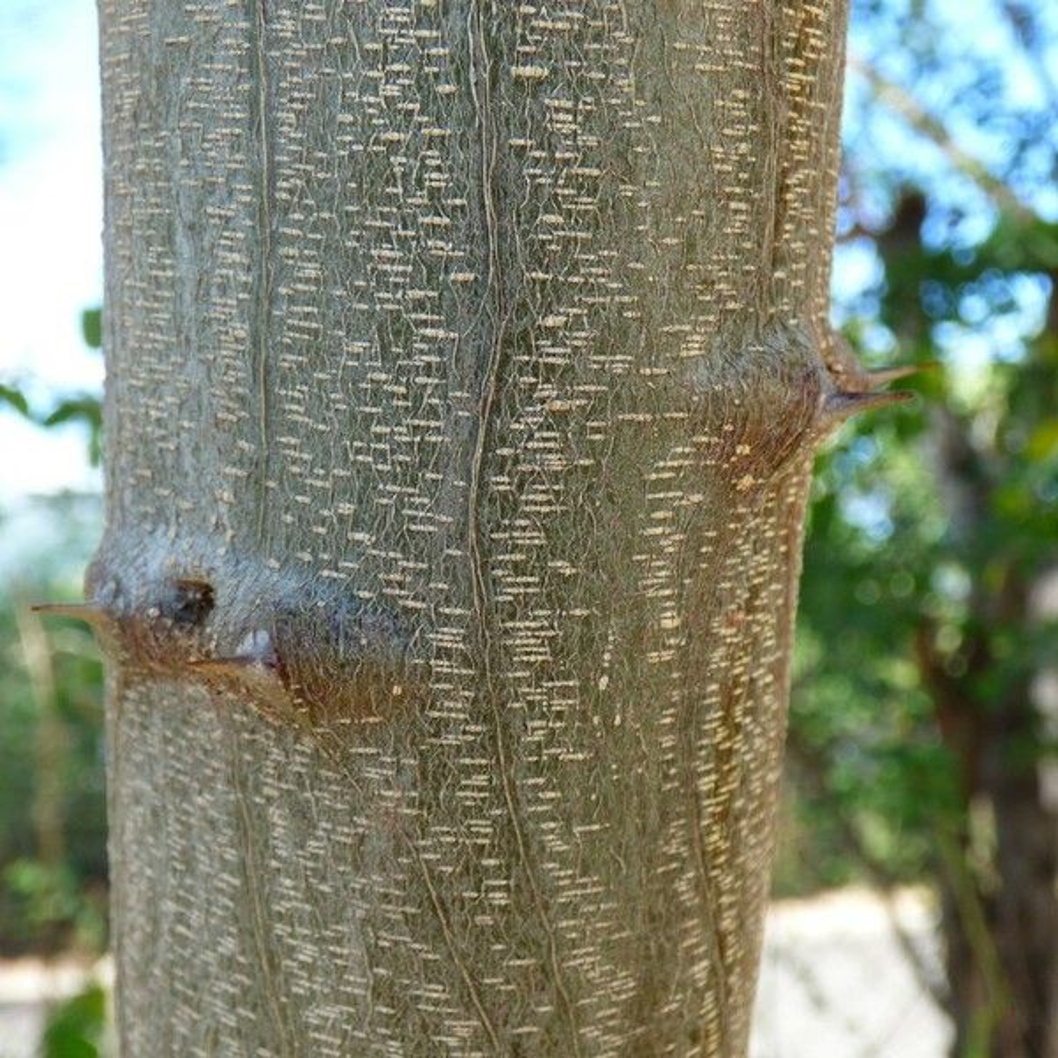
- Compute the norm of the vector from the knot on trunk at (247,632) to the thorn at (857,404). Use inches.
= 3.6
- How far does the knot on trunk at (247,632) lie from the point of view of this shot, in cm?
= 26.5
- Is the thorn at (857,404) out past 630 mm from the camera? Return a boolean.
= False
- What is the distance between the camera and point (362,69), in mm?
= 258
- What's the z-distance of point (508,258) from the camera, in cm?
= 26.0
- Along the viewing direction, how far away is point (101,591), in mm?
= 285
